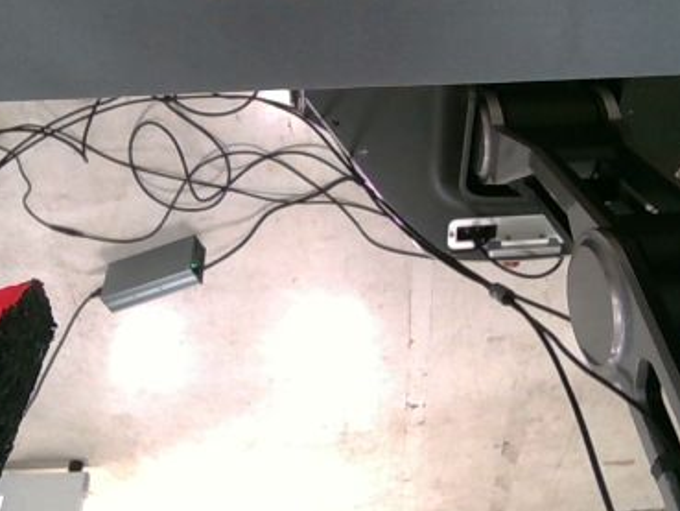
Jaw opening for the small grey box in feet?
0.3 feet

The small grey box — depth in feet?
4.7 feet

